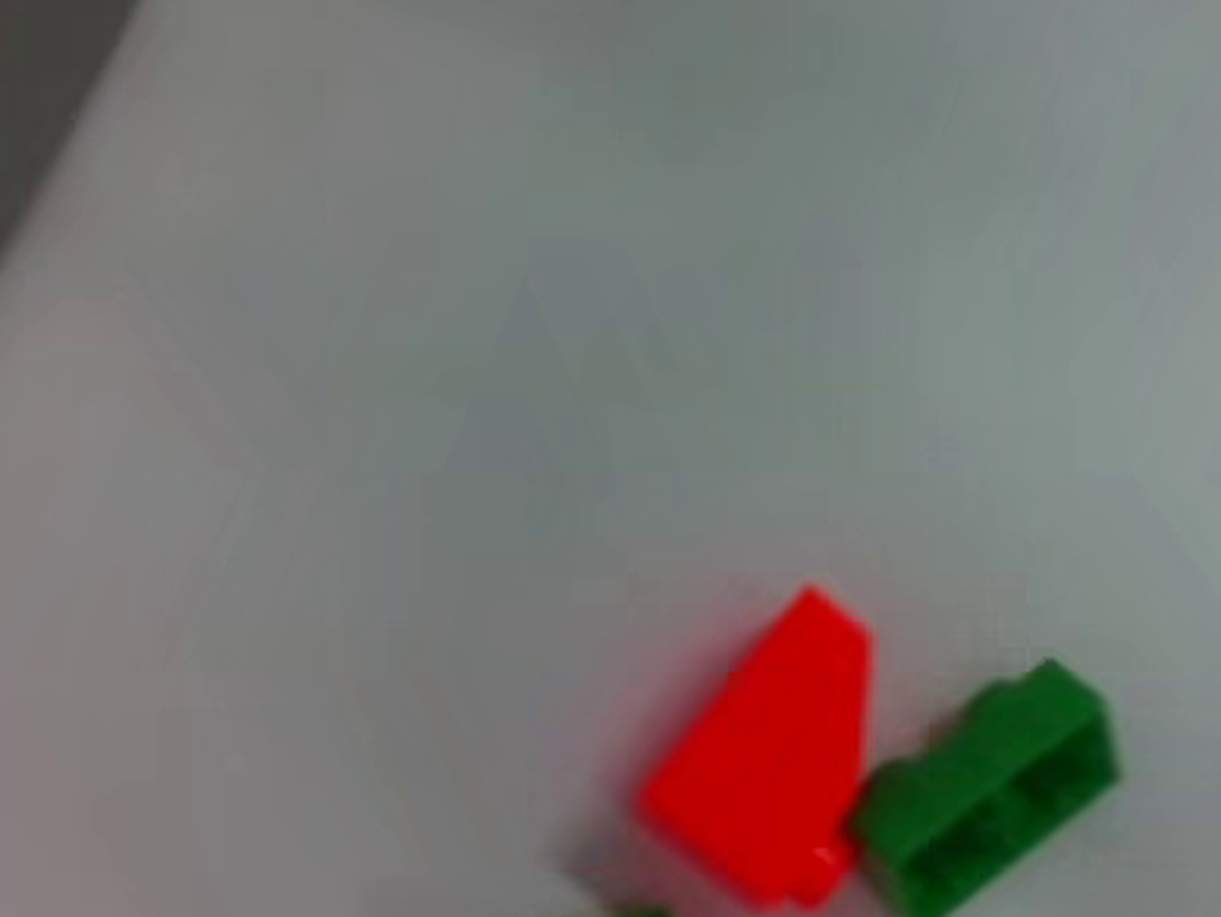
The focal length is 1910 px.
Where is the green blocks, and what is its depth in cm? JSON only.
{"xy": [987, 792], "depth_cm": 20.9}
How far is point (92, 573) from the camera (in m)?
0.221
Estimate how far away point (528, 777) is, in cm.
21.9
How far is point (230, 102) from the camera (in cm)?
24.0
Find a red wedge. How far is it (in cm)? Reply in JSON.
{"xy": [767, 752], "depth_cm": 20.9}
